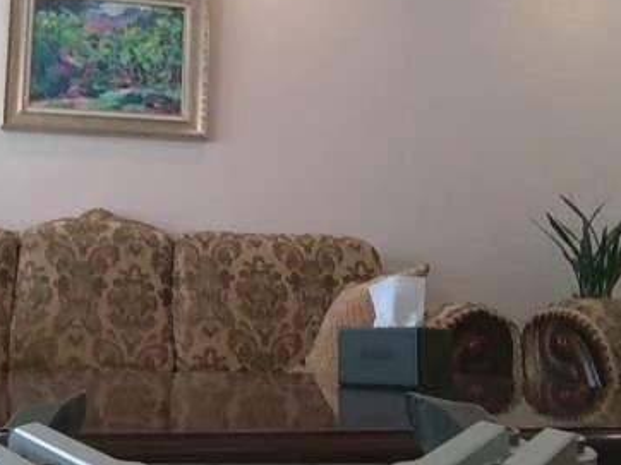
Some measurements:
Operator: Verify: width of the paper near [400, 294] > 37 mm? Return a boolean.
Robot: true
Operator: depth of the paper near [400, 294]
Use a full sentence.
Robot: Measured from the camera, the paper near [400, 294] is 36.3 in away.
